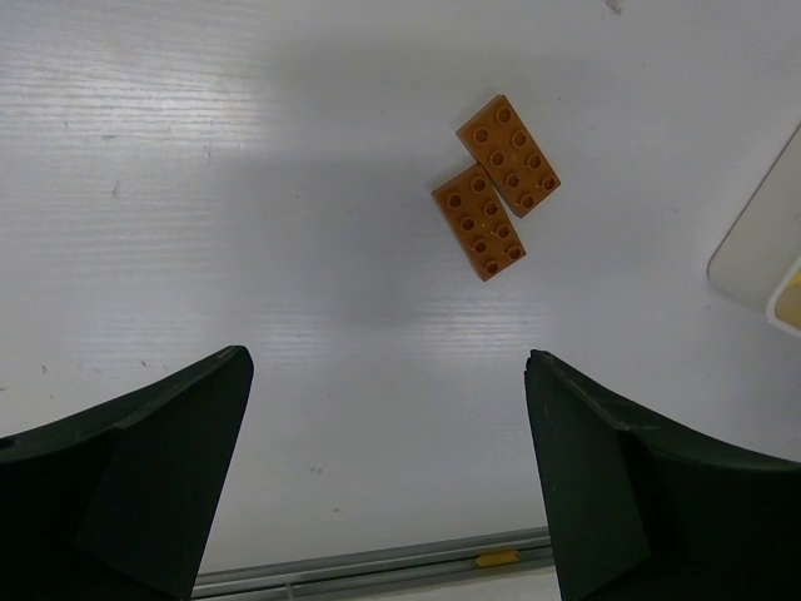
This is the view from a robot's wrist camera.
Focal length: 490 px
Compared with the jaws, the orange-brown lego @ <496, 137> is off to the right.
For the fingertips to be even with the orange-brown lego @ <496, 137>, the arm must advance 6.3 in.
